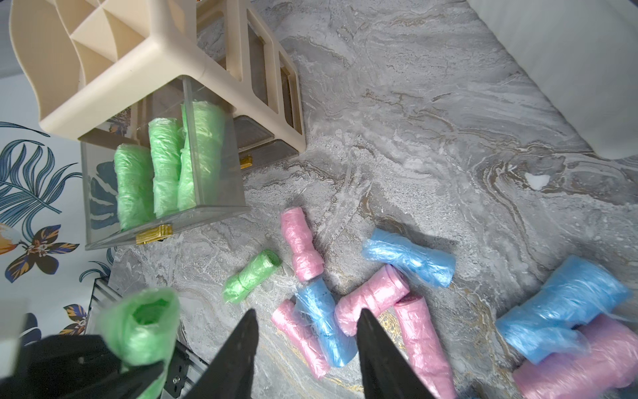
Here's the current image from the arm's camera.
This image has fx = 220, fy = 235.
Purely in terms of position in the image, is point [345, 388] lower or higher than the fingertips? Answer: Point [345, 388] is lower in the image.
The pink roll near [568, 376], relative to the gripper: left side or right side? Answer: Right for the pink roll near [568, 376].
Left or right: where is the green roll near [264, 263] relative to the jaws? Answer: Left, judging by the image.
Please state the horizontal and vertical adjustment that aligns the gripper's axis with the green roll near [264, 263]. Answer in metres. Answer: The gripper should go 0.073 m to the left and 0.160 m down.
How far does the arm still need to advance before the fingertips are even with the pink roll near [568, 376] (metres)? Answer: Around 0.053 m to go.
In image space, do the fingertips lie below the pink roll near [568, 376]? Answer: No.
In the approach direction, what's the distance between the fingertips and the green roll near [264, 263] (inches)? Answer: Close to 8.2 in.
